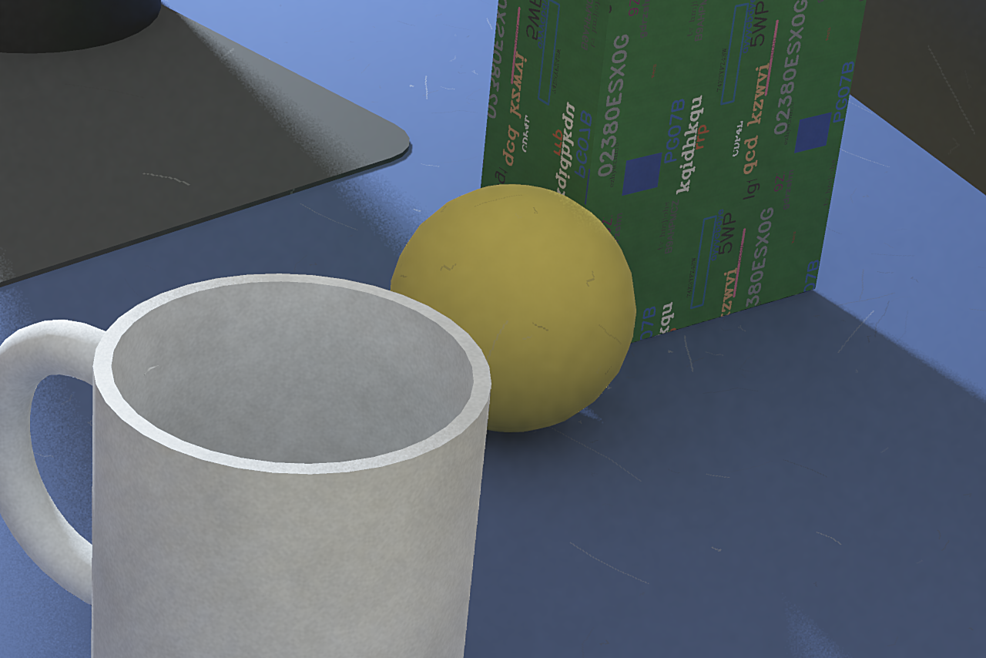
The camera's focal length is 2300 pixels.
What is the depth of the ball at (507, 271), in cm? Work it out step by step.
Actual span ≈ 5.5 cm
Edges: (456, 198), (596, 399)
Span in pixels = √((596 - 456)² + (399 - 198)²) = 245 px
Depth = focal length · actual span / span in pixels = 2300 · 5.5 / 245 = 51.6 cm
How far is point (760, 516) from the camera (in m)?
0.513
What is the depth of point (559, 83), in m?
0.543
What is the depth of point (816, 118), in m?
0.581
